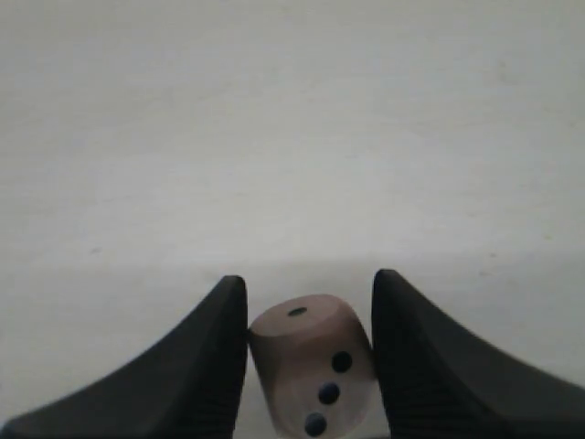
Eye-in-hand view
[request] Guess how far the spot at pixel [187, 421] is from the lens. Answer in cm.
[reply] 6.3 centimetres.
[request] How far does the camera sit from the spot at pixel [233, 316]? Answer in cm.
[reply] The camera is 9.9 centimetres from the spot at pixel [233, 316].
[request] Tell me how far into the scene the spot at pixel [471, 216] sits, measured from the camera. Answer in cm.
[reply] About 20.8 centimetres.
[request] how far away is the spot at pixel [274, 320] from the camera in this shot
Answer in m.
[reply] 0.120 metres from the camera.
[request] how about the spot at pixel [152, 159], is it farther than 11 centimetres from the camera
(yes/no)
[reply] Yes
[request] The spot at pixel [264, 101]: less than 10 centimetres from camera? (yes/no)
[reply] No
